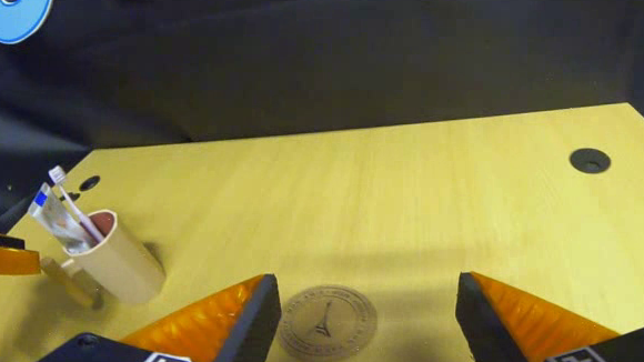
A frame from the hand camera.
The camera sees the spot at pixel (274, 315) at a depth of 149 mm.
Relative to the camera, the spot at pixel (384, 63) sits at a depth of 420 mm.
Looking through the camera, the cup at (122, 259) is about 315 mm away.
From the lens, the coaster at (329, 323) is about 276 mm away.
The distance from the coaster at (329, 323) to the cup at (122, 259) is 212 mm.
